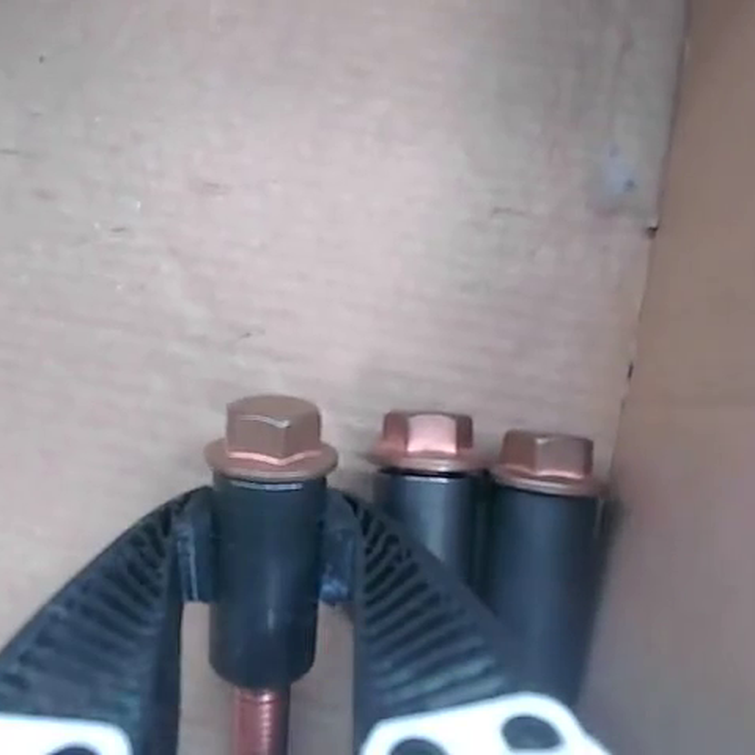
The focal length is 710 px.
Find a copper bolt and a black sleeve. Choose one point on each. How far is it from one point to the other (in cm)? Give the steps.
Copper bolt: pixel (274, 439), depth ≈ 11.2 cm
Black sleeve: pixel (266, 574), depth ≈ 11.4 cm
Difference across the image ≈ 2.2 cm
Depth difference = 11.4 − 11.2 = 0.2 cm
Distance = √(difference across the image² + depth difference²) = √(2.2² + 0.2²) = 2.2 cm
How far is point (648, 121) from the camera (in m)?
0.158
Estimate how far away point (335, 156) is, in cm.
16.5
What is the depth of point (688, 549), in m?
0.113
